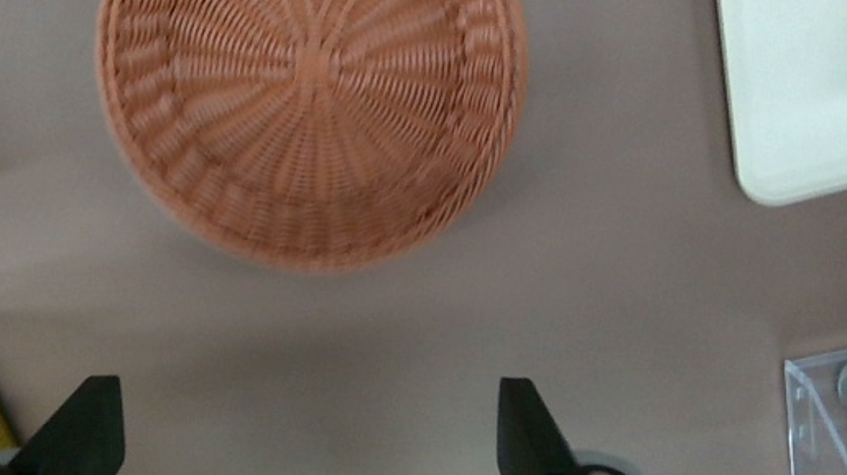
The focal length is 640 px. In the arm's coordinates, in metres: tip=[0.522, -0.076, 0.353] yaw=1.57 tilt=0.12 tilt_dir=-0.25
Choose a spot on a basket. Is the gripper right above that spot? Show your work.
Basket: at (310, 51)
Where the gripper would land: (357, 126)
Gap right in the image ~ -0.034 m
Gap up in the image ~ 0.057 m
Image right, in the arm's axes = (cos(yaw), sin(yaw)) = (cos(1.57), sin(1.57)) = (0.001, 1.000)
Image up, in the arm's axes = (-sin(yaw), cos(yaw)) = (-1.000, 0.001)
Move = gap right * image right + gap up * image up = -0.034 * (0.001, 1.000) + 0.057 * (-1.000, 0.001) = (-0.057, -0.034) m
Target = tip + move = (0.522, -0.076) + (-0.057, -0.034) = (0.465, -0.110) m
Length of the move = sqrt((-0.057)**2 + (-0.034)**2) = 0.066 m
Lined up (within 0.02 m)? 0.066 >= 0.02, so no
